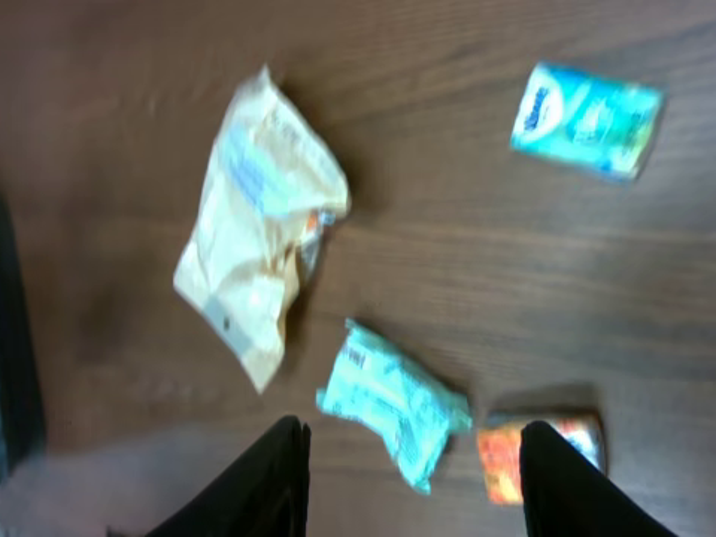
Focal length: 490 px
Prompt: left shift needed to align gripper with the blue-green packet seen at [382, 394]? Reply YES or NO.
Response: YES

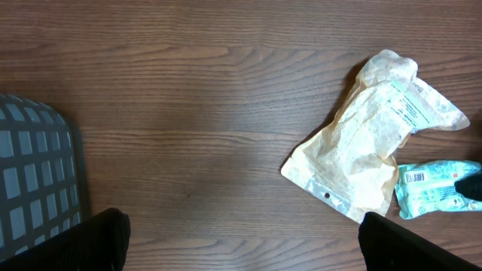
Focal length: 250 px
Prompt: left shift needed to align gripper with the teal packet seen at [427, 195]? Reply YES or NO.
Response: NO

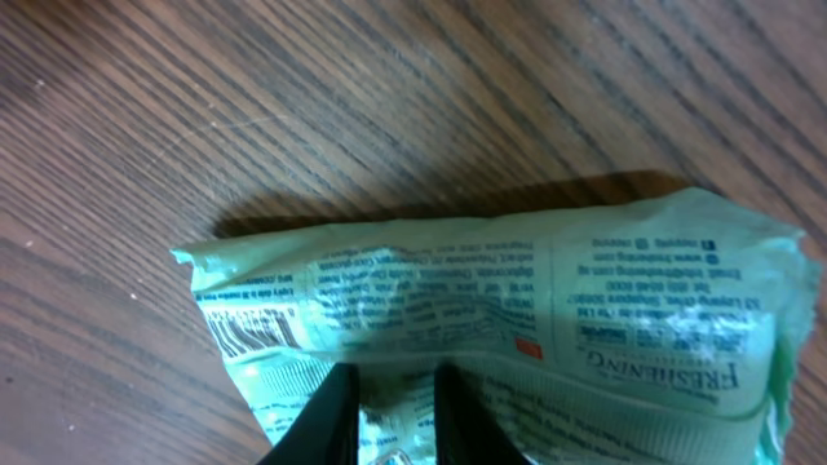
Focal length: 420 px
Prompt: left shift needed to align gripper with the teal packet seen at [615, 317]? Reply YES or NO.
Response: NO

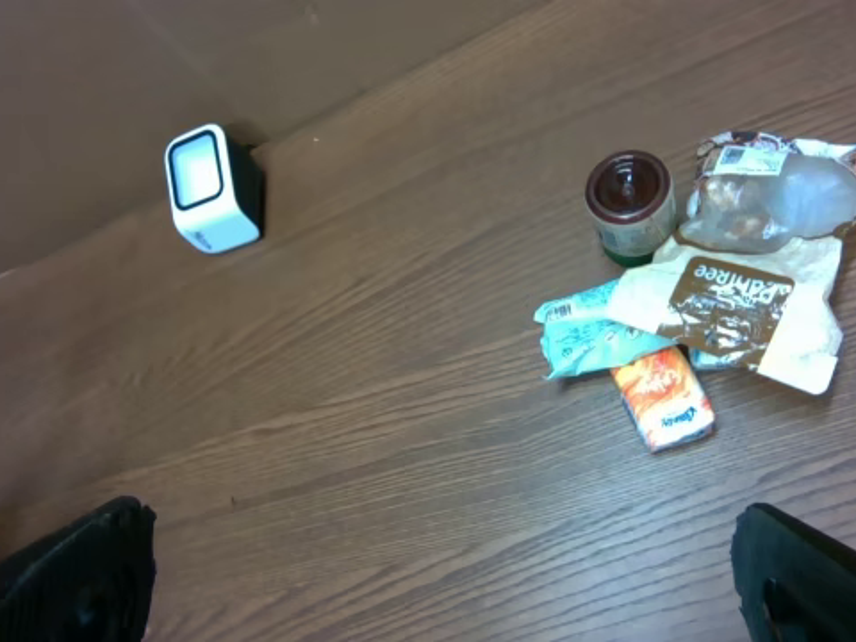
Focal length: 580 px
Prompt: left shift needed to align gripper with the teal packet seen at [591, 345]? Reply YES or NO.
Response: NO

